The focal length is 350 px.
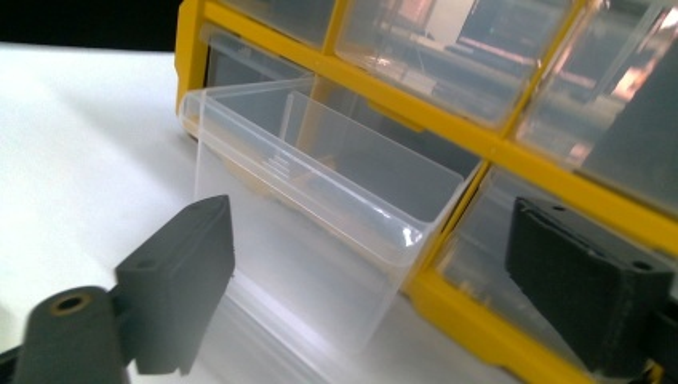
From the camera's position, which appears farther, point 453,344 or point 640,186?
point 453,344

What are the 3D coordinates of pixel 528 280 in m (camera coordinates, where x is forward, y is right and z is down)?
(0.089, 0.049, 0.023)

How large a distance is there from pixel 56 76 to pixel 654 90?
469 millimetres

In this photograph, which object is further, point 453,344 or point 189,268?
point 453,344

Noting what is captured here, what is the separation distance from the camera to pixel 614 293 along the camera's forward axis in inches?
2.55

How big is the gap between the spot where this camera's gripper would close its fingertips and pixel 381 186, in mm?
122

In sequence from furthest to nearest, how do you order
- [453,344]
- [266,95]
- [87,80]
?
[87,80] → [453,344] → [266,95]

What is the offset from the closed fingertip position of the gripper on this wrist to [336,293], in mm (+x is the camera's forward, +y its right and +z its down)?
(48, -10, 40)

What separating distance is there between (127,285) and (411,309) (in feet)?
0.633

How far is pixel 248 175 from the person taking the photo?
153 millimetres

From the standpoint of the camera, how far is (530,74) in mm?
169

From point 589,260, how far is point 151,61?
53.7 centimetres

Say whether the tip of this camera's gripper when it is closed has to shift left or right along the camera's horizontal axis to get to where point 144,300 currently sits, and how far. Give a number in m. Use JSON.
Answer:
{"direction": "left", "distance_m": 0.045}

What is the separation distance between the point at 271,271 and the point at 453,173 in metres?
0.115

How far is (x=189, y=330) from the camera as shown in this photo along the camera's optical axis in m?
0.073

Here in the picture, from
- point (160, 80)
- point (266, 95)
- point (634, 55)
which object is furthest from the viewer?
point (160, 80)

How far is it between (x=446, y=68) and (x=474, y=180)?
63mm

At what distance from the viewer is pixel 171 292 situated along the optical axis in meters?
0.065

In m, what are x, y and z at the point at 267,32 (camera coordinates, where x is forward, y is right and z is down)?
(0.241, -0.049, -0.110)

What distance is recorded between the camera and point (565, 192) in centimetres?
16.6

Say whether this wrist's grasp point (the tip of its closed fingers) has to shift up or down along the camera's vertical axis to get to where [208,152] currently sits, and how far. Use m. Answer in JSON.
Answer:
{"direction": "up", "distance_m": 0.025}

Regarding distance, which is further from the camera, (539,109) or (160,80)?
(160,80)

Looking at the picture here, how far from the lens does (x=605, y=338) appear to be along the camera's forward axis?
6.7 cm

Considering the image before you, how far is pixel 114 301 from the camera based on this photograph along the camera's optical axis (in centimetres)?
6.5

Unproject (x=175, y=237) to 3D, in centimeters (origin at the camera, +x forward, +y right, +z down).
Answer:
(7.5, -3.5, 1.0)

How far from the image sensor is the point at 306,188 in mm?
129

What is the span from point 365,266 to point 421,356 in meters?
0.092
